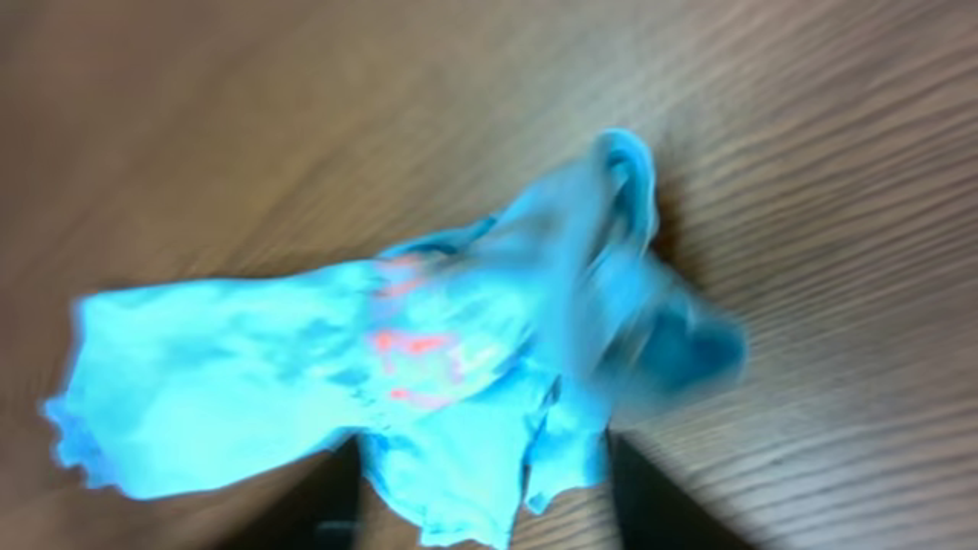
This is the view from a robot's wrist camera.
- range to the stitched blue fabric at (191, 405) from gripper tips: 413 mm.
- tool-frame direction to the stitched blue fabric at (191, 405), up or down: Down.
